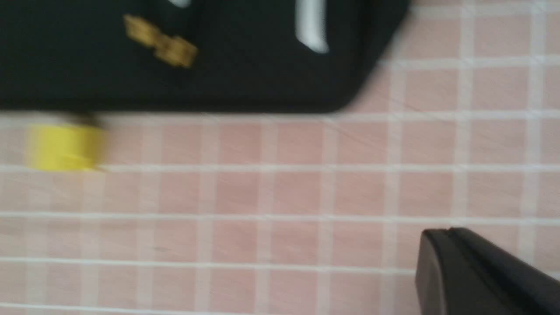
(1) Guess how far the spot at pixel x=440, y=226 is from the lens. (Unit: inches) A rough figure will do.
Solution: 12 inches.
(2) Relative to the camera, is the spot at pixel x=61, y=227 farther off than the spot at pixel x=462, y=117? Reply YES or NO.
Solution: YES
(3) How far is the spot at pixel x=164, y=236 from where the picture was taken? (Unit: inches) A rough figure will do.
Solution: Looks like 13 inches.
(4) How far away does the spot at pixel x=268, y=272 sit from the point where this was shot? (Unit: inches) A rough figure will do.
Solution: Roughly 12 inches.
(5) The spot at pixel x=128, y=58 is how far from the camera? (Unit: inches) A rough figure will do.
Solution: Looks like 13 inches.
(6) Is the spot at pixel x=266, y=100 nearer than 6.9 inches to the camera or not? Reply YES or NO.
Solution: NO
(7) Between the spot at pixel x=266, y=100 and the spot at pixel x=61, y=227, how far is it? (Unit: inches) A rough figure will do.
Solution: 8 inches or so.
